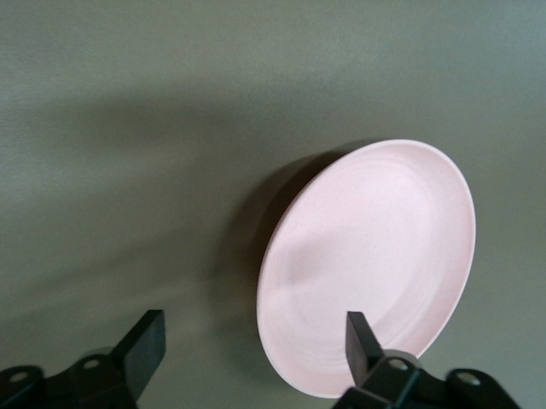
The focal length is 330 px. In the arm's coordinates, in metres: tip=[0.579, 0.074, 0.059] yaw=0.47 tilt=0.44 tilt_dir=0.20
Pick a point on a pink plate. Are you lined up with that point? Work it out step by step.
Pink plate: pixel (374, 240)
Going straight down, the gripper lands at: (220, 283)
Gap right in the image ~ 0.125 m
Gap up in the image ~ 0.014 m
Image right, in the arm's axes = (cos(yaw), sin(yaw)) = (cos(0.47), sin(0.47)) = (0.892, 0.453)
Image up, in the arm's axes = (-sin(yaw), cos(yaw)) = (-0.453, 0.892)
Move = gap right * image right + gap up * image up = 0.125 * (0.892, 0.453) + 0.014 * (-0.453, 0.892) = (0.105, 0.069) m
Goal = tip + move = (0.579, 0.074) + (0.105, 0.069) = (0.684, 0.143) m
Distance to move = sqrt(0.105**2 + 0.069**2) = 0.126 m
Lined up (within 0.02 m)? 0.126 >= 0.02, so no
